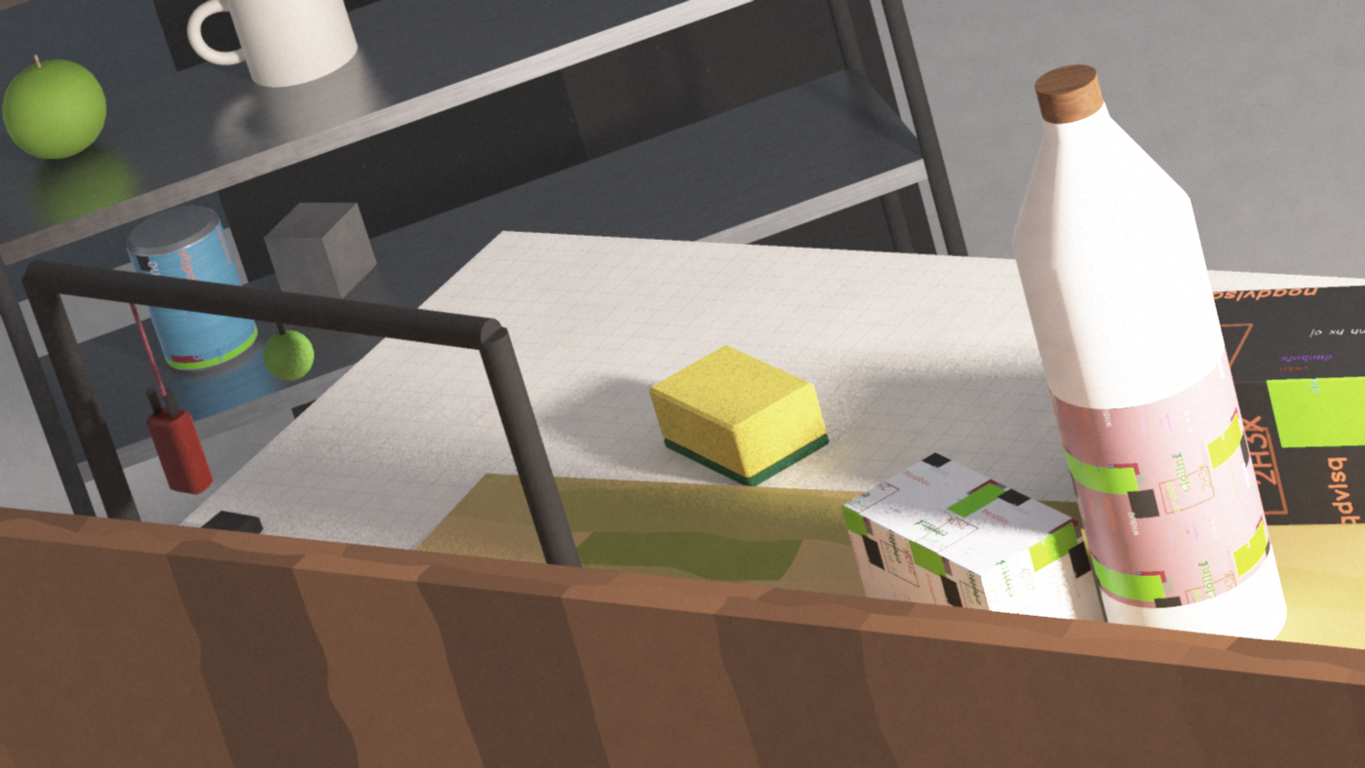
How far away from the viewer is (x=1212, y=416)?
234.6 centimetres

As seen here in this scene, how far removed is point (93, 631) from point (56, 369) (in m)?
0.716

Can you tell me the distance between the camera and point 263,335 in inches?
147.96

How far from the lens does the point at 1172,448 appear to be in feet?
7.680

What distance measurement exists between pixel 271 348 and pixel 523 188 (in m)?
1.344

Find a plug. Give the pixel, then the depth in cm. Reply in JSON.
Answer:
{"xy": [177, 445], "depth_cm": 264.2}

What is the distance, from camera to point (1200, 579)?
2.375 metres

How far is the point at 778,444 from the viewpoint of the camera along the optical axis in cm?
268.8

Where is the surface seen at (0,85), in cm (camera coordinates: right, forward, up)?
(-74.1, 527.1, 32.5)

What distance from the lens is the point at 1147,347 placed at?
2.315 m

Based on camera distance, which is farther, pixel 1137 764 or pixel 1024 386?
pixel 1024 386

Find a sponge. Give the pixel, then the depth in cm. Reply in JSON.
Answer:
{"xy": [739, 416], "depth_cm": 267.8}

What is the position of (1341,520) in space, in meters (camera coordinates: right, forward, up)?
(0.337, 2.486, -0.070)

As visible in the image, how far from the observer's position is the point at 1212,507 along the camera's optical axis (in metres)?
2.361

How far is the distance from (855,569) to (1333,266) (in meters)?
2.162

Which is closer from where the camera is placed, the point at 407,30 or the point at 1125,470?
the point at 1125,470

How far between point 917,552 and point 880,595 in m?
0.068

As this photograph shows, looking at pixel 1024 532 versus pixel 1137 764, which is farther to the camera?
pixel 1024 532

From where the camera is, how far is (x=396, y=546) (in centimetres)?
273.5
